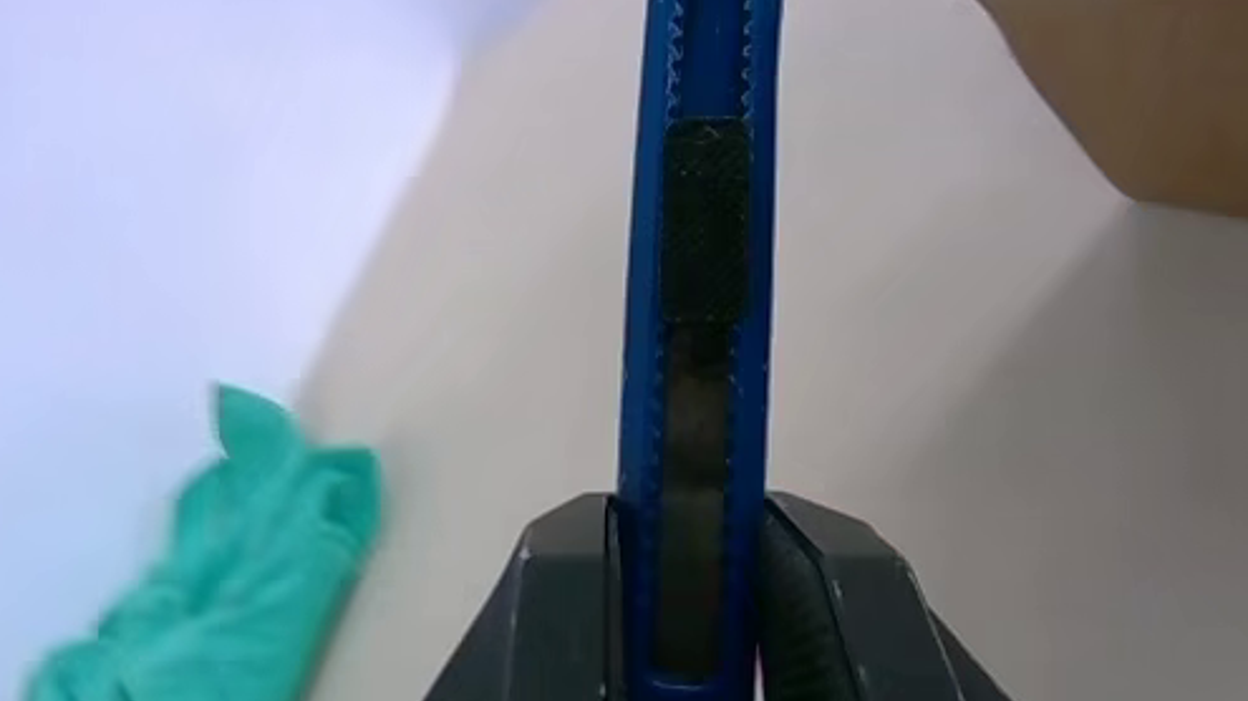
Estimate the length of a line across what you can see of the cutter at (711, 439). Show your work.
Physical span ≈ 1.3 cm
Edge pixels: (622, 435), (765, 442)
Apparent span = √((765 − 622)² + (442 − 435)²) = 143 px
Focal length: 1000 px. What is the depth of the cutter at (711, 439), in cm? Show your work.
Distance = focal length × physical span ÷ apparent span = 1000 × 1.3 ÷ 143 = 9.1 cm
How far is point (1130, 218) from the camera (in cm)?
22.5
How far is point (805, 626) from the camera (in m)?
0.07
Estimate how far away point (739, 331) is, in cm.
8.9
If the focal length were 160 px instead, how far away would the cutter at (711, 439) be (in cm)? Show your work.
Distance = focal length × physical span ÷ apparent span = 160 × 1.3 ÷ 143 = 1.5 cm
